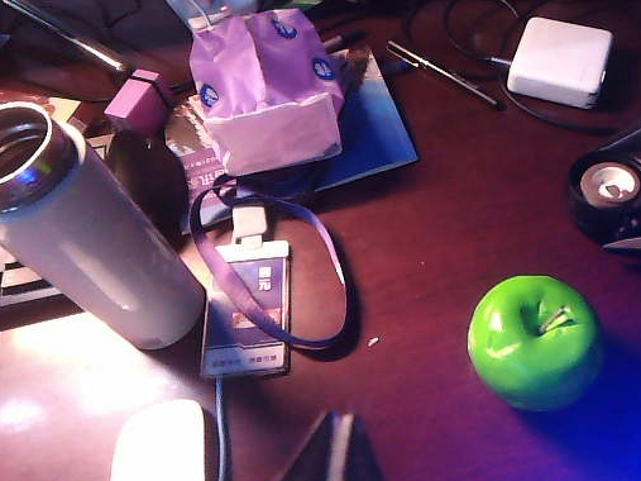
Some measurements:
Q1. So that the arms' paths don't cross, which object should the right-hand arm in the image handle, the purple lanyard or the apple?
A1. the apple

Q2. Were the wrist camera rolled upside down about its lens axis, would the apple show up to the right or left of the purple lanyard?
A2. left

